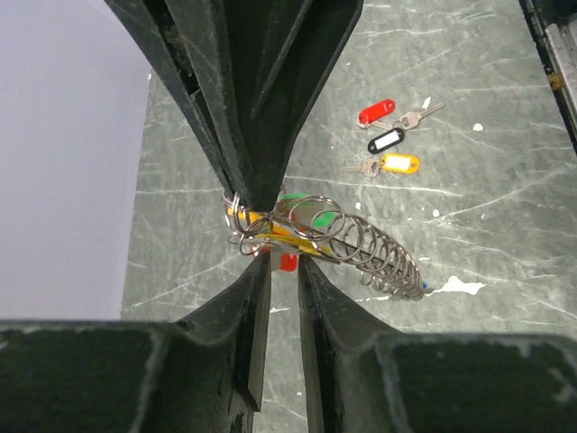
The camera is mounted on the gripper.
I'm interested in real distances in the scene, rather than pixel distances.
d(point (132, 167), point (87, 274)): 251 millimeters
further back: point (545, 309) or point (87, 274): point (87, 274)
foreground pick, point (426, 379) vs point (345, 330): point (426, 379)
